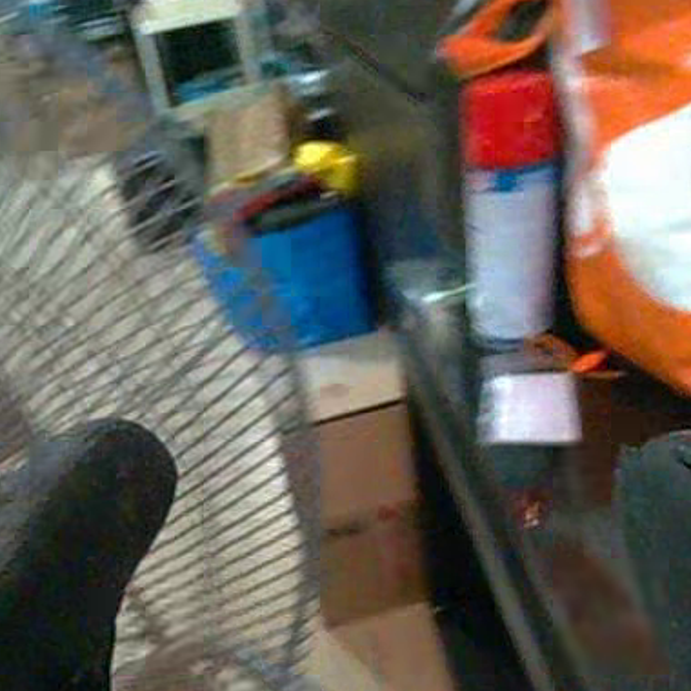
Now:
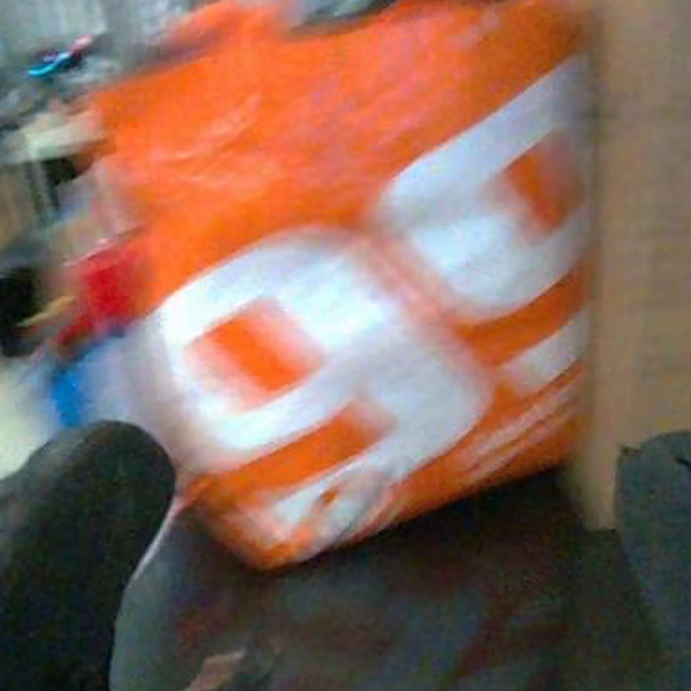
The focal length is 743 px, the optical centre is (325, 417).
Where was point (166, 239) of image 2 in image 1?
[674, 47]
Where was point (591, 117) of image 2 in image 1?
out of view
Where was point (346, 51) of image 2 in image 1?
out of view
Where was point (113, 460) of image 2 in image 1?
on the gripper
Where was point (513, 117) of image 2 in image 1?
out of view
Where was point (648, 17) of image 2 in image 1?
out of view
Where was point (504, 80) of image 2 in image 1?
out of view
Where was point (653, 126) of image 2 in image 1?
out of view
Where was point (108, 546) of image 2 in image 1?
on the gripper
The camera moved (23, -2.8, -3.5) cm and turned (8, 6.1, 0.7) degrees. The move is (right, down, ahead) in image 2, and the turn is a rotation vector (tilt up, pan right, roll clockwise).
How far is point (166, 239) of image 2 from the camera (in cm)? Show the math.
In image 1: (674, 47)
Lens distortion: small
Corrected for the turn = (674, 47) rotated by (-8, -6.1, -0.7) degrees = (562, 177)
Shift in x = 562 - 166 = 396 px
Pixels from centre = 562 - 325 = 237 px
Depth = (focal length * move right - pixels from centre * move ahead) / shift = (743 * 23 - 237 * (-3.5)) / 396 = (17089 - (-829.5)) / 396 = 17918.5 / 396 = 45.2 cm
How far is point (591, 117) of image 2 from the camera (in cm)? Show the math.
In image 1: out of view, so can't triangulate
Estimated depth: about 47.4 cm
